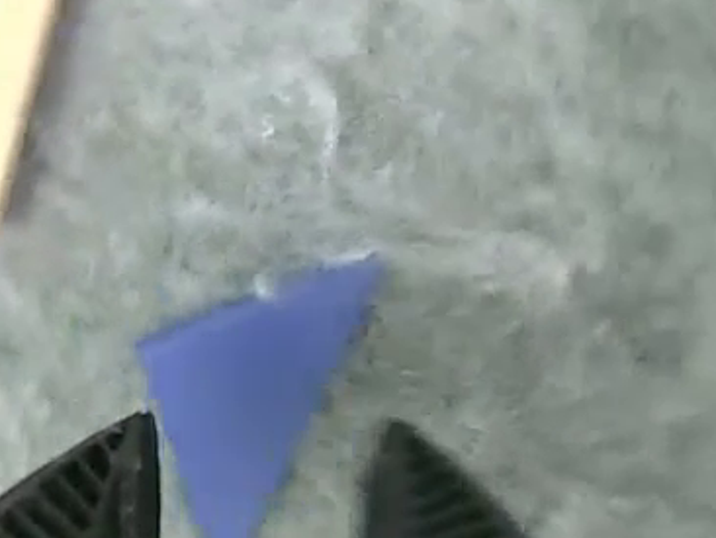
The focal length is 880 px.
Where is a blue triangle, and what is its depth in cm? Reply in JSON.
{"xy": [239, 374], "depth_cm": 16.0}
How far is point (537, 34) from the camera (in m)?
0.163
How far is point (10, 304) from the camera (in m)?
0.161
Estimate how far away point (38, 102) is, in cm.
15.7
